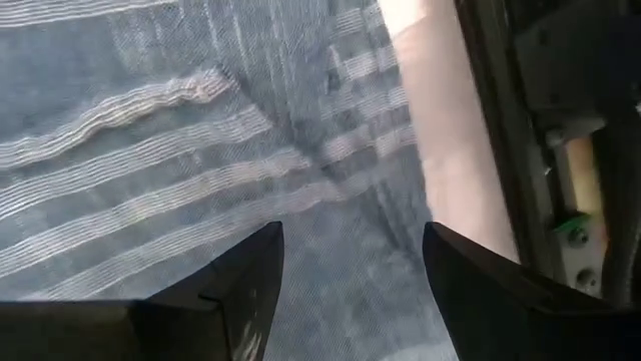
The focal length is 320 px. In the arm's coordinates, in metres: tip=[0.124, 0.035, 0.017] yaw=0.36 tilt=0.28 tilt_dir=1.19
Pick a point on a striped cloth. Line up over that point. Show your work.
Striped cloth: at (200, 130)
Going straight down, the gripper lands at: (341, 222)
Gap right in the picture ≈ -0.050 m
Gap up in the picture ≈ 0.036 m
Picture right, in the arm's axes = (cos(yaw), sin(yaw)) = (cos(0.36), sin(0.36)) = (0.936, 0.352)
Picture up, in the arm's axes = (-sin(yaw), cos(yaw)) = (-0.352, 0.936)
Move = gap right × picture right + gap up × picture up = -0.050 × (0.936, 0.352) + 0.036 × (-0.352, 0.936) = (-0.059, 0.016) m
Target = tip + move = (0.124, 0.035) + (-0.059, 0.016) = (0.065, 0.051) m
Distance to move = √((-0.059)² + 0.016²) = 0.061 m
Lined up already (within 0.02 m)? 0.061 ≥ 0.02, so no
